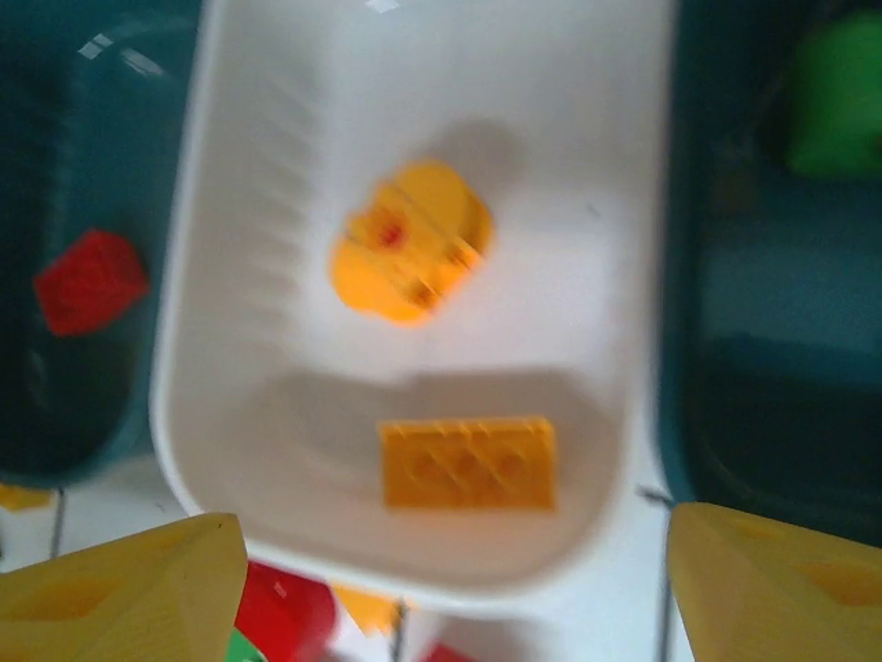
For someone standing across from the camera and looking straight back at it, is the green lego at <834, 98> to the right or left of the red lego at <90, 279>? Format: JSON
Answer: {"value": "left"}
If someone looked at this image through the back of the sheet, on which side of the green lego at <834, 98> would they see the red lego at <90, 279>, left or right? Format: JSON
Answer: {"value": "right"}
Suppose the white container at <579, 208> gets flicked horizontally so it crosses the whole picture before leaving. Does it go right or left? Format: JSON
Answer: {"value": "left"}
